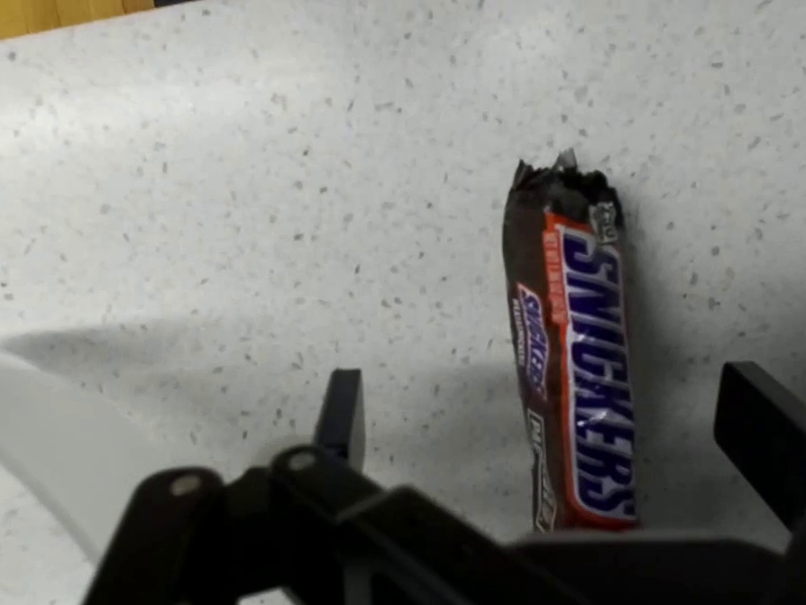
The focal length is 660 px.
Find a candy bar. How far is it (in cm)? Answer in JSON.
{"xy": [587, 343], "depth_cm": 16.5}
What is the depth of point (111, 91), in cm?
20.2
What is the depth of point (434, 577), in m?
0.08
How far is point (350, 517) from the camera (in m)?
0.09
